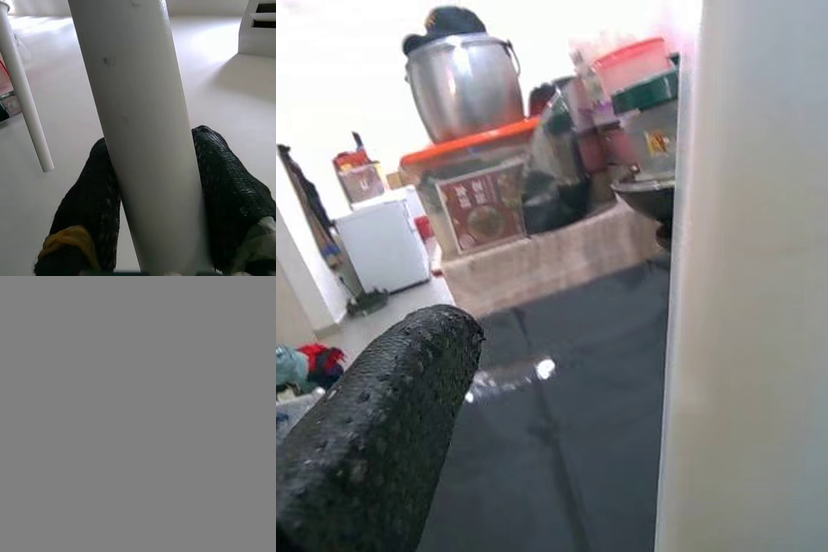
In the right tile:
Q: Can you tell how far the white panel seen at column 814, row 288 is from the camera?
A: That's 6.4cm.
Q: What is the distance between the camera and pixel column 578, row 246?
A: 121.8cm, roughly.
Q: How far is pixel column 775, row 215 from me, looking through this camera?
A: Estimated at 6.8cm.
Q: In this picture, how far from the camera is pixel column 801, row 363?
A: About 6.6cm from the camera.
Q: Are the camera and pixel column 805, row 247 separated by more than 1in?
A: yes
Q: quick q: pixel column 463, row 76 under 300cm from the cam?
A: yes
